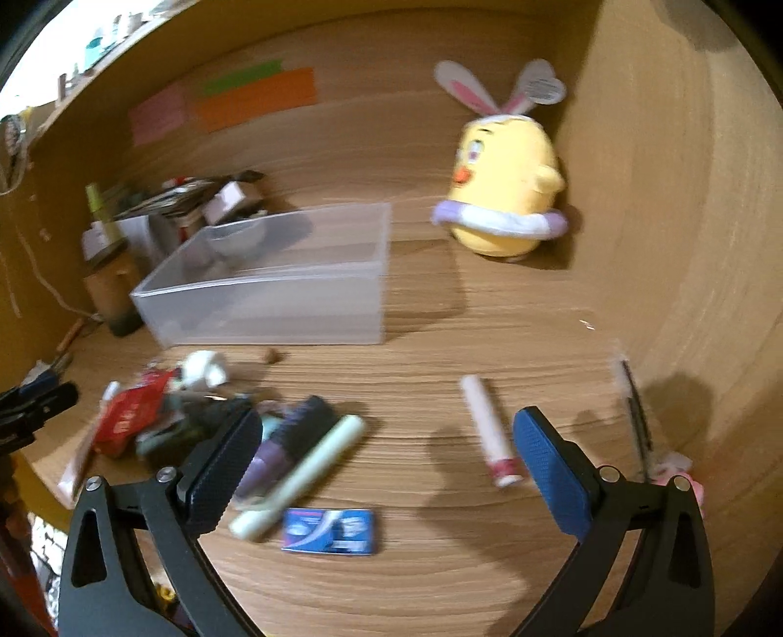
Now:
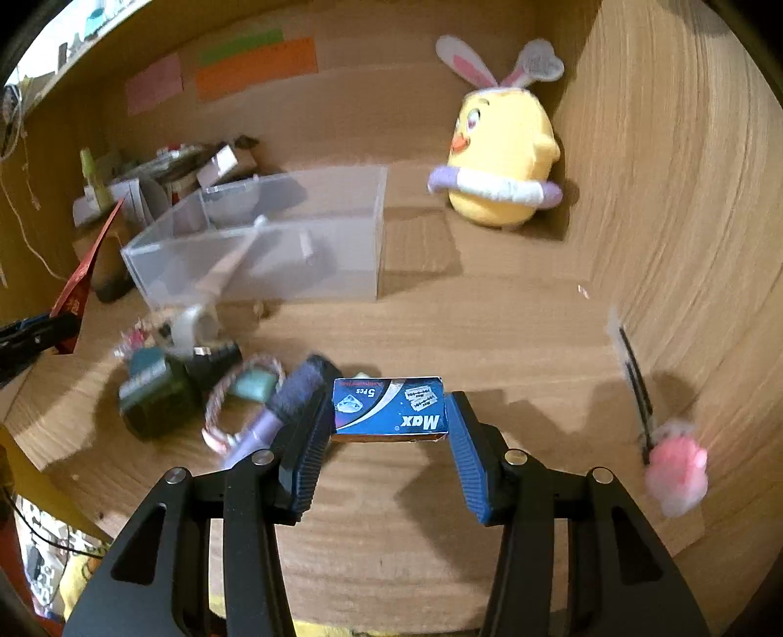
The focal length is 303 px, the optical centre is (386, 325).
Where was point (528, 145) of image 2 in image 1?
[531, 176]
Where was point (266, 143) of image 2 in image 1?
[272, 176]
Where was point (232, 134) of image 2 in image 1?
[238, 166]
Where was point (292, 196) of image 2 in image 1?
[298, 231]
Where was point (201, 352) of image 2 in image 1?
[213, 398]
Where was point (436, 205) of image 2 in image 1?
[440, 236]
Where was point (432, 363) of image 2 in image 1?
[437, 408]
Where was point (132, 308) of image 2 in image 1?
[145, 345]
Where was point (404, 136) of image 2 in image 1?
[408, 167]
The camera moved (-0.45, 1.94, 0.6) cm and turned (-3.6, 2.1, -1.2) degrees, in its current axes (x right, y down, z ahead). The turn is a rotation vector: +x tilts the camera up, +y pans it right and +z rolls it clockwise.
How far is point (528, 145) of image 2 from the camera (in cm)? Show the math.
Same point in image 1: (531, 176)
Lens distortion: too large to triangulate
Depth by eye ≈ 24.4 cm
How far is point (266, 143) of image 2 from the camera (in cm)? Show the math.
Same point in image 1: (272, 176)
Lens distortion: too large to triangulate
Depth by eye ≈ 39.0 cm
